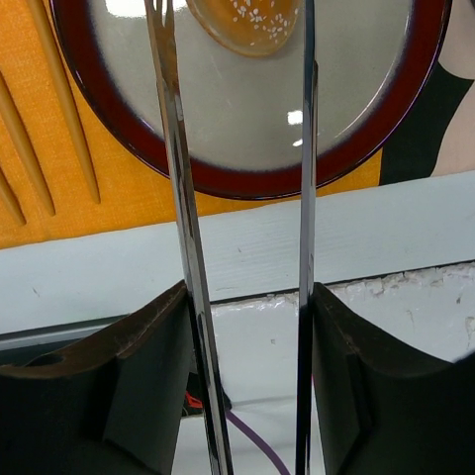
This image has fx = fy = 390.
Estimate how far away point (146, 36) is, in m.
0.21
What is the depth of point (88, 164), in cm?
24.8
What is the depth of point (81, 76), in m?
0.21
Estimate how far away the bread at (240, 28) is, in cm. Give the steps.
Physical size ≈ 4.9 cm
Endpoints: (204, 28), (294, 28)
Size in the image = 294 - 204 = 90 px
Distance from the camera = focal length · physical size / size in the image = 390 · 4.9 / 90 = 21.2 cm
